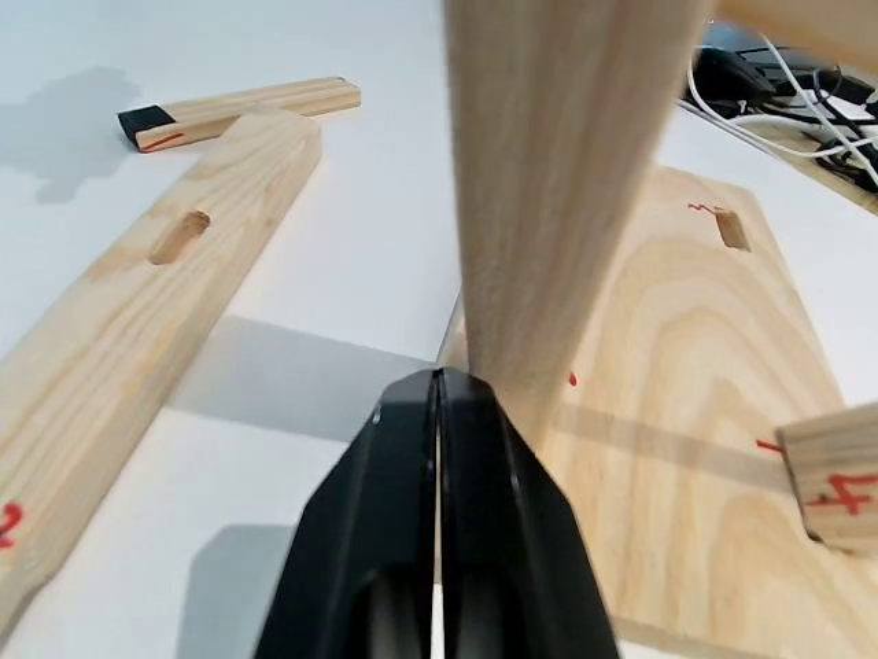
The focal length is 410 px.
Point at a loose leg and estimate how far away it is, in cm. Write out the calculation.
Pixel: (122, 315)
Edge pixels: (46, 311), (171, 391)
Size in the image = sqrt((171 - 46)**2 + (391 - 311)**2) = 148 px
Actual size ~ 4.4 cm
Depth = focal length * actual size / size in the image = 410 * 4.4 / 148 = 12.2 cm
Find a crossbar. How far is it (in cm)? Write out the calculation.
Pixel: (829, 474)
Edge pixels: (827, 415), (827, 545)
Size in the image = 545 - 415 = 130 px
Actual size ~ 3.9 cm
Depth = focal length * actual size / size in the image = 410 * 3.9 / 130 = 12.3 cm
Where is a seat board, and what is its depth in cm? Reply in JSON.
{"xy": [687, 315], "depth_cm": 16.8}
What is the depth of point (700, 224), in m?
0.207
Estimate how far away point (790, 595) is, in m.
0.115
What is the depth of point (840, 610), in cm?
11.5
